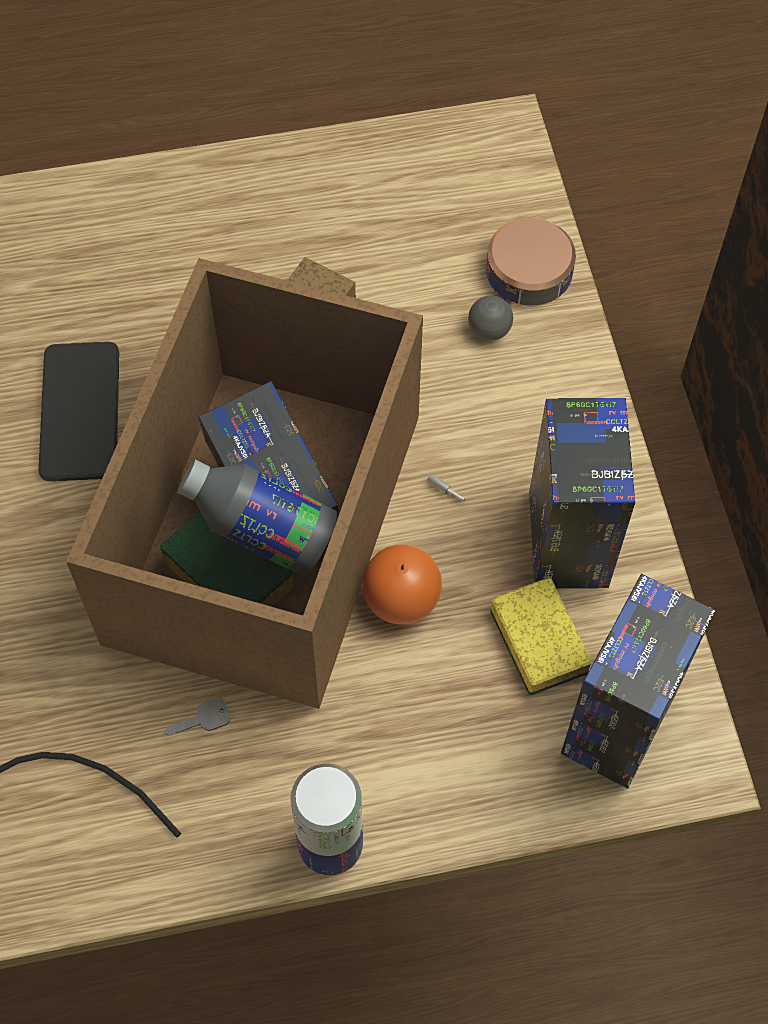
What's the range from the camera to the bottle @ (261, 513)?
1.26 m
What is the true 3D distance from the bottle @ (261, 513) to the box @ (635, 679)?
0.32 m
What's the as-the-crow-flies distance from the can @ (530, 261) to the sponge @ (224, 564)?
0.42 m
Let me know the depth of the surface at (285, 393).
1.50 m
